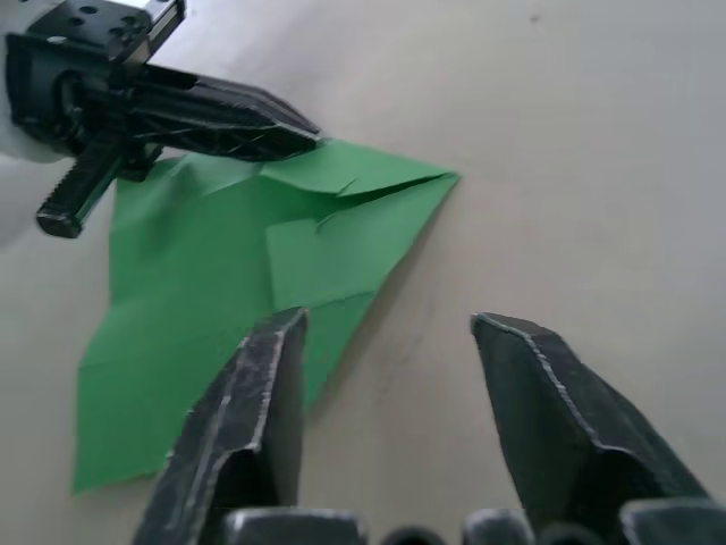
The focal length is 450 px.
**For this image, is the spot at pixel column 514, row 449 less than 0.055 m away from the camera?
[A] Yes [B] No**
B

**What's the distance between the spot at pixel column 35, row 74 and the spot at pixel column 191, row 202?
[A] 0.068 m [B] 0.033 m**
A

**Ranking the spot at pixel column 399, row 109 and the spot at pixel column 353, row 292 by distance from the camera, which comes out farther?
[A] the spot at pixel column 353, row 292 [B] the spot at pixel column 399, row 109**
B

**How far away from the viewer does the spot at pixel column 339, row 150 sit?
[A] 0.375 m [B] 0.084 m [C] 0.178 m**
C

**does the spot at pixel column 450, row 177 sit further than 0.067 m away from the lens
[A] No [B] Yes**
B

**Give me the range from the camera to the spot at pixel column 191, row 202.
[A] 0.102 m [B] 0.192 m**
B

**Could you work out the distance between the spot at pixel column 514, row 449 and the spot at pixel column 450, row 177?
[A] 0.102 m [B] 0.297 m [C] 0.174 m**
A

**So how far away from us is the spot at pixel column 35, row 74 in this picture?
[A] 0.310 m [B] 0.155 m [C] 0.621 m**
B

